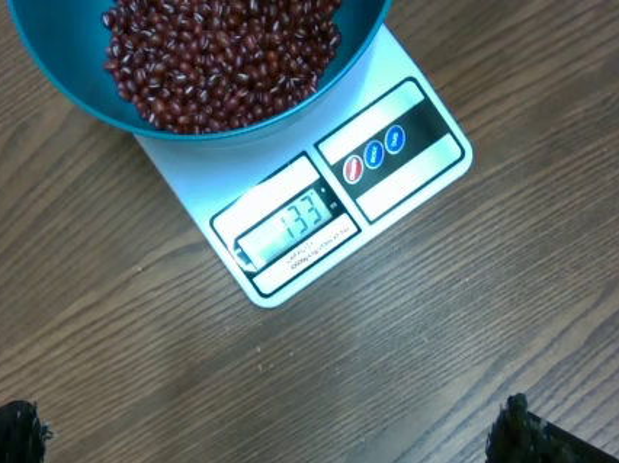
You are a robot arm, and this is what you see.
What tool-frame translation puts the tip on the blue bowl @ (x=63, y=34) in cm? Answer in a sentence. Answer: It needs 10.0 centimeters left, 7.2 centimeters up and 17.8 centimeters forward.
After a 10 centimeters push forward along its pointing axis, is the end effector still shy of the display? Return a boolean. Answer: true
If the gripper moves 10 centimeters in the direction it points, is it still short of the white scale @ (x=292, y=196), or not? Return a boolean. Answer: true
Could you work out how far sideways the hand must move to line up with the white scale in cm? Tell me briefly. Answer: Best guess: 1.1 centimeters right.
